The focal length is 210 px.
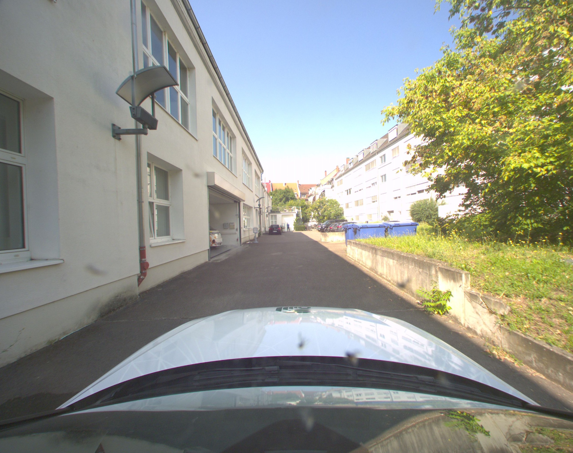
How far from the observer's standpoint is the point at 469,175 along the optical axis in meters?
6.03

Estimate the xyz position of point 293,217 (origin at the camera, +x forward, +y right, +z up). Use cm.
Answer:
(4569, 61, 172)

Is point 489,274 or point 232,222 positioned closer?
point 489,274

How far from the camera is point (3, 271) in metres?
2.68

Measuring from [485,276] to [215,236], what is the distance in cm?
1253

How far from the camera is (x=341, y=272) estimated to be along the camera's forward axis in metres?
6.46

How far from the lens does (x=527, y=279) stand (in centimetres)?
295

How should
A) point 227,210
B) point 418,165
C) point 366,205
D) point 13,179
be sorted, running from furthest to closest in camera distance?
point 366,205 → point 227,210 → point 418,165 → point 13,179

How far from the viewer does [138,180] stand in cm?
470

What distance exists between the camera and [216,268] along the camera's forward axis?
787 cm

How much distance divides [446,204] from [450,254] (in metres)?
14.5

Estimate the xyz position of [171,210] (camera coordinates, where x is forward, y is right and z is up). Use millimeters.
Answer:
(6983, -3868, 477)

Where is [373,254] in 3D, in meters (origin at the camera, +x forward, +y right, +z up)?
(6.25, 2.42, -0.84)

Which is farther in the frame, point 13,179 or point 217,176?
point 217,176

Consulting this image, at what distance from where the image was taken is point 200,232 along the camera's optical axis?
8.22 metres

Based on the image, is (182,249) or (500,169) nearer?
(500,169)

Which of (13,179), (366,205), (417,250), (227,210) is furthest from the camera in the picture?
(366,205)

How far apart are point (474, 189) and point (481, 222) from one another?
141 centimetres

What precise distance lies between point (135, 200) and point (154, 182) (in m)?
1.74

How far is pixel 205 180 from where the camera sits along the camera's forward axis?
893 cm

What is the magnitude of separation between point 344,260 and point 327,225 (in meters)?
24.9

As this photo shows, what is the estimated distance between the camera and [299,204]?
57.2 metres

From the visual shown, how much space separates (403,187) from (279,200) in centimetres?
4892
